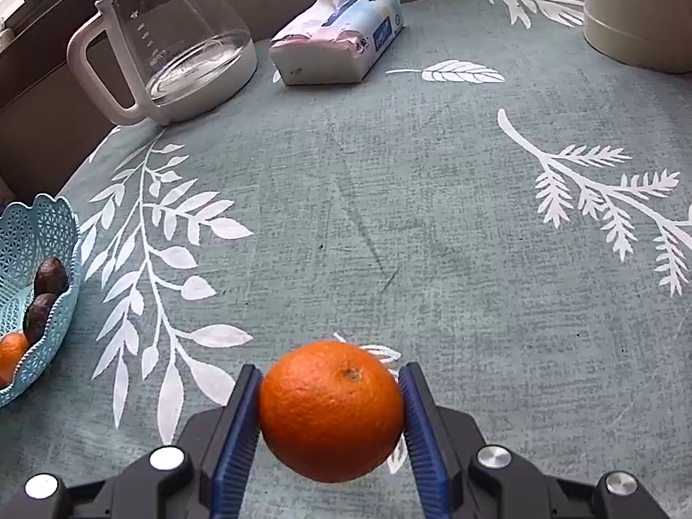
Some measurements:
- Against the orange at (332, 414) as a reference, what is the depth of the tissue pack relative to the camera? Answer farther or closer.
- Farther
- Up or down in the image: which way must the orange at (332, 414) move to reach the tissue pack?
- Up
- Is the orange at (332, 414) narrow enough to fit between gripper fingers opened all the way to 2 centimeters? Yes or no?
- No
